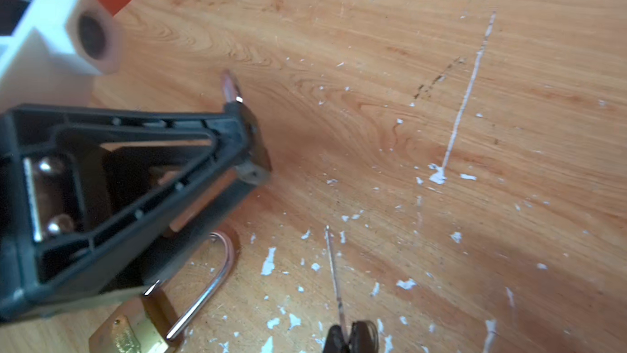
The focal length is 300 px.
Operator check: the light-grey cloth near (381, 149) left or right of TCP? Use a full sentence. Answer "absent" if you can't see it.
absent
